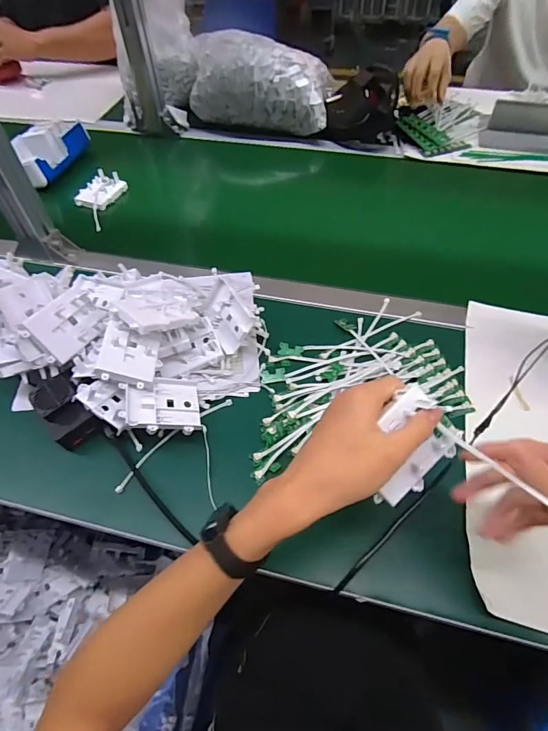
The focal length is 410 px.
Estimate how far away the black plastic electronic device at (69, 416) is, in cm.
47.3
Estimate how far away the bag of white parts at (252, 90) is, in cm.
88.2
